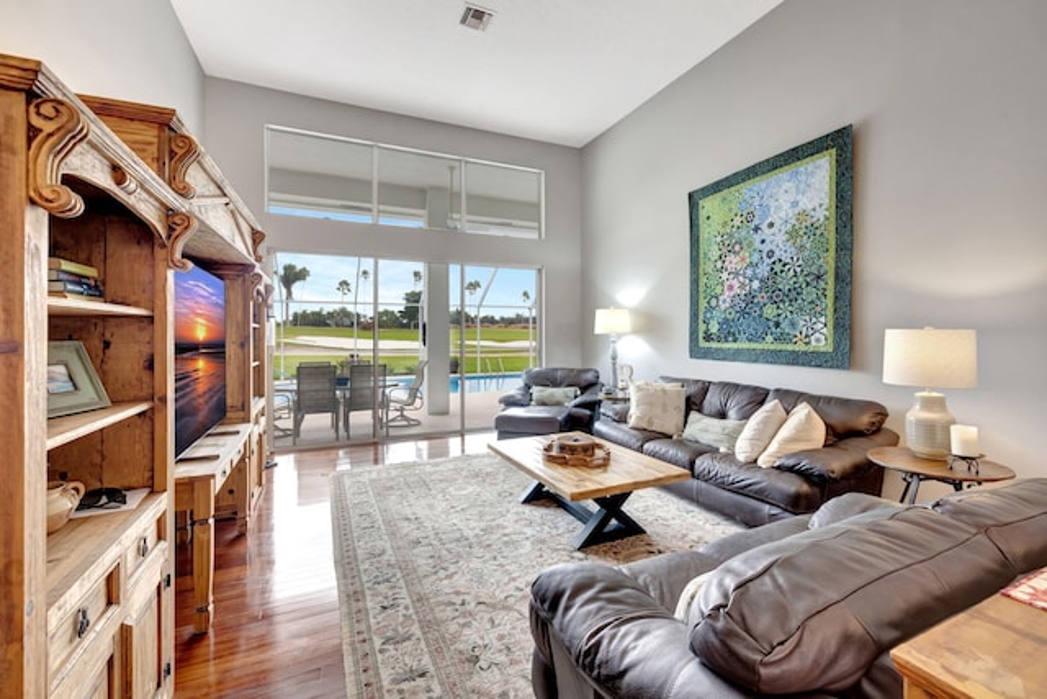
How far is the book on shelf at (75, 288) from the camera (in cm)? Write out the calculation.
Opposite edges: (47, 287), (103, 292)
Actual span ≈ 15.9 cm
Span in pixels = √((103 - 47)² + (292 - 287)²) = 56 px
Focal length ≈ 450 px
Distance from the camera = focal length · actual span / span in pixels = 450 · 15.9 / 56 = 127.8 cm
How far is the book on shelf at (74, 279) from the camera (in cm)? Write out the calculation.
Opposite edges: (48, 276), (99, 281)
Actual span ≈ 14.6 cm
Span in pixels = √((99 - 48)² + (281 - 276)²) = 51 px
Distance from the camera = focal length · actual span / span in pixels = 450 · 14.6 / 51 = 128.8 cm
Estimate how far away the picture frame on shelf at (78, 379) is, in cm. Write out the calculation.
Opposite edges: (76, 340), (76, 414)
Actual span ≈ 21.5 cm
Span in pixels = 414 - 340 = 74 px
Distance from the camera = focal length · actual span / span in pixels = 450 · 21.5 / 74 = 130.7 cm
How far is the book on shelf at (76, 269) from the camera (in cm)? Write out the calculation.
Opposite edges: (48, 262), (98, 273)
Actual span ≈ 14.7 cm
Span in pixels = √((98 - 48)² + (273 - 262)²) = 51 px
Distance from the camera = focal length · actual span / span in pixels = 450 · 14.7 / 51 = 129.7 cm
